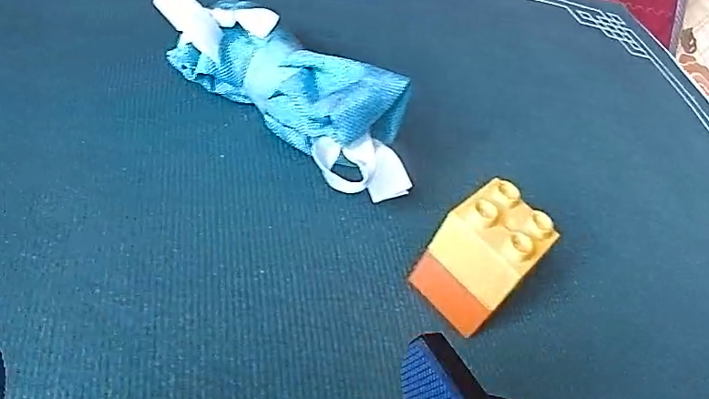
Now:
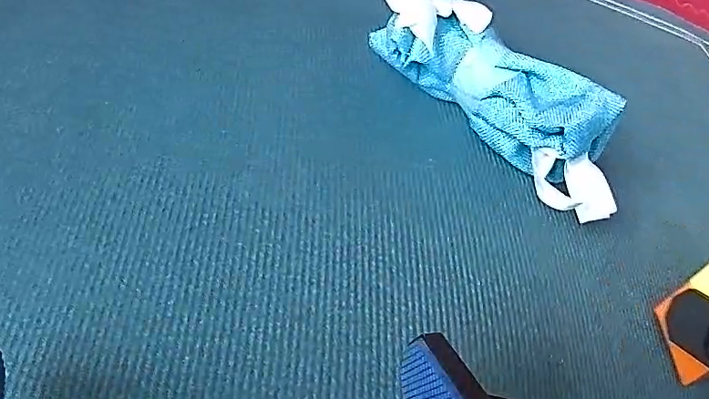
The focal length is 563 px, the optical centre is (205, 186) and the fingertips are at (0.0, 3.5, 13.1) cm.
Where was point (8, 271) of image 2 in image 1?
out of view
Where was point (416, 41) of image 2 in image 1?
[201, 55]
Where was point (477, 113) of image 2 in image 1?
[267, 111]
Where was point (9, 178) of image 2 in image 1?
out of view
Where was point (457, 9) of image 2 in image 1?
[240, 18]
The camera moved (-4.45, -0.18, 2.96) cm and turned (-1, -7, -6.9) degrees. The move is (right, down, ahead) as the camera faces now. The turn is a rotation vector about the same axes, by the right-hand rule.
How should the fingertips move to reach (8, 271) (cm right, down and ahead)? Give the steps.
Same point in image 1: out of view, so can't triangulate
Depth ≈ 14.9 cm
Right of the camera ≈ -5.5 cm
Down from the camera ≈ 2.4 cm
From the fingertips = (right, down, depth) − fingertips = (-5.5, 2.4, 14.9) − (0.0, 3.5, 13.1) = (-5.5, -1.1, 1.8) cm
If I closed now, would that point be between the fingertips? no
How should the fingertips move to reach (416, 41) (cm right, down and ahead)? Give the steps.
Same point in image 1: (201, 55)
Lens distortion: too large to triangulate
Depth ≈ 19.3 cm
Right of the camera ≈ 7.8 cm
Down from the camera ≈ -5.4 cm
From the fingertips = (right, down, depth) − fingertips = (7.8, -5.4, 19.3) − (0.0, 3.5, 13.1) = (7.8, -8.9, 6.2) cm
If I closed now, would that point be between the fingertips? no
